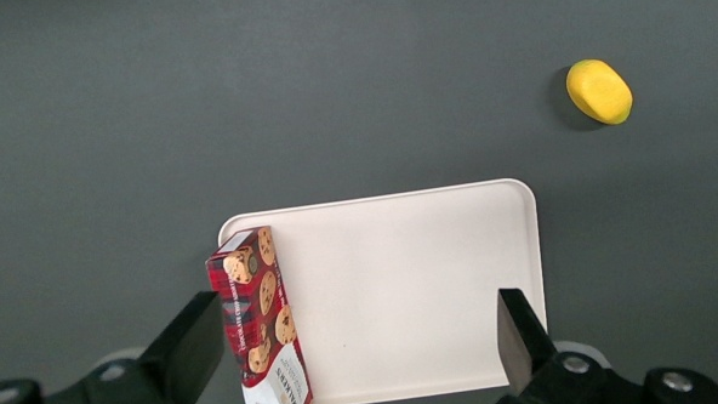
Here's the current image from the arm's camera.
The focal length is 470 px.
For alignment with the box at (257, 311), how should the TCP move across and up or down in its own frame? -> 13.2 centimeters left, 18.8 centimeters down.
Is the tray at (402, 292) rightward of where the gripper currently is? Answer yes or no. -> Yes.
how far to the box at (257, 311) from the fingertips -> Around 39.5 centimeters.
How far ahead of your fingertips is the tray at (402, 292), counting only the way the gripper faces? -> Around 38.3 centimeters.
